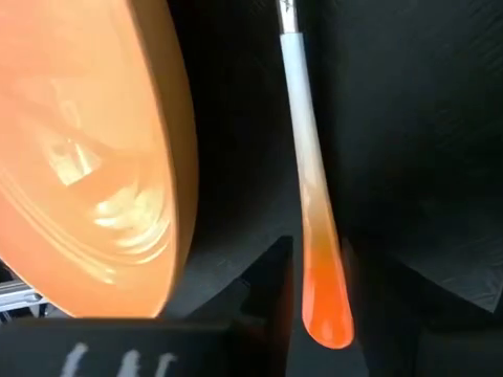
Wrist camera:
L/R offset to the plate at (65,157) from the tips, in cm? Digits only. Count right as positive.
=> -12.3
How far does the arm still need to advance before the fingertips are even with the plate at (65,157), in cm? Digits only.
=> 7.4
